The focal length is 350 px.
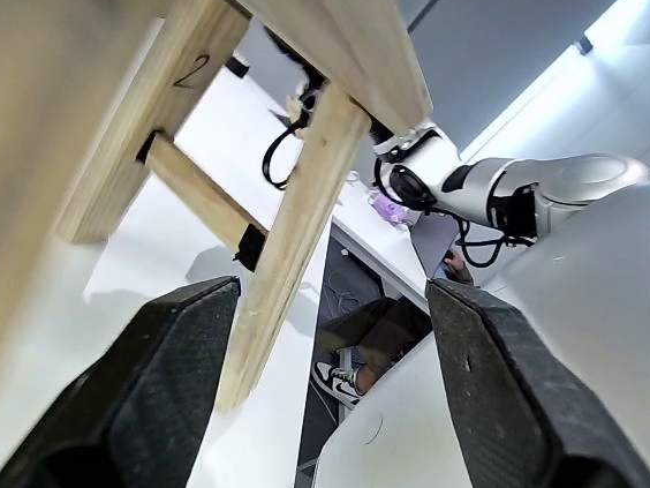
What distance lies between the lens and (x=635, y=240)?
0.180 meters

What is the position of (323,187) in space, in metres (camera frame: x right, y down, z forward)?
(-0.001, -0.032, 0.203)

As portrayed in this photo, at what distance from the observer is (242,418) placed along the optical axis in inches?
10.90

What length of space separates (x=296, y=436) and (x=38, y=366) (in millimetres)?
194

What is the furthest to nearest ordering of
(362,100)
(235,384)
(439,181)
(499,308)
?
(439,181) > (235,384) > (362,100) > (499,308)

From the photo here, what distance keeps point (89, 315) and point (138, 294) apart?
4.4cm

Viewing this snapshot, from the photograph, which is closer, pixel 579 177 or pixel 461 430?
pixel 461 430

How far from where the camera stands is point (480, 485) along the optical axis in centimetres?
6.5

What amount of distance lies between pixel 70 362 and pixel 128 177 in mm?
136

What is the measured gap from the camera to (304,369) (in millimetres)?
368

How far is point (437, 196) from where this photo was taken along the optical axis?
383 mm

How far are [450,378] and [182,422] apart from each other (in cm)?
5.9

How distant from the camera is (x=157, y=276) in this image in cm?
32.1

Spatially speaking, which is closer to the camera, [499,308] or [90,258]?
[499,308]

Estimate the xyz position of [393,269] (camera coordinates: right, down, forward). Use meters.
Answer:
(0.177, 0.066, 0.889)

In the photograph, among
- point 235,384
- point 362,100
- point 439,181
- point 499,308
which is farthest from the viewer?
point 439,181

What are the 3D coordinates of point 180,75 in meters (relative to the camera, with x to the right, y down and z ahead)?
(-0.094, -0.110, 0.240)

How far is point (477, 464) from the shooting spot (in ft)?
0.216

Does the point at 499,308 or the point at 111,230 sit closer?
the point at 499,308

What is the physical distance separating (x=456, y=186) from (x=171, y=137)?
27.1 cm

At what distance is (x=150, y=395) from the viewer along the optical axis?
2.31 inches

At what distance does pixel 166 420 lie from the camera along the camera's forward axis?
0.208 ft

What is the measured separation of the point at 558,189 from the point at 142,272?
1.177 ft
